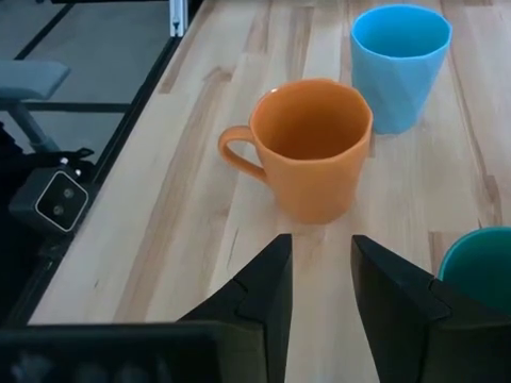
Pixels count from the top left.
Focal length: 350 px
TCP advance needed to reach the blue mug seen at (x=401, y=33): 271 millimetres
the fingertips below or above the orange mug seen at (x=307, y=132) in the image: below
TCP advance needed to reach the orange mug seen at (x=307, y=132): 198 millimetres
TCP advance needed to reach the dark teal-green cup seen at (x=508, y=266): 71 millimetres
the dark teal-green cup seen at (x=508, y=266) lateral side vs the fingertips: right
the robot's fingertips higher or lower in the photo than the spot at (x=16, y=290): higher
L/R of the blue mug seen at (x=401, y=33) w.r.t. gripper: right
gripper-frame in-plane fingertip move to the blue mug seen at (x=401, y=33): 90 millimetres to the right and 82 millimetres up
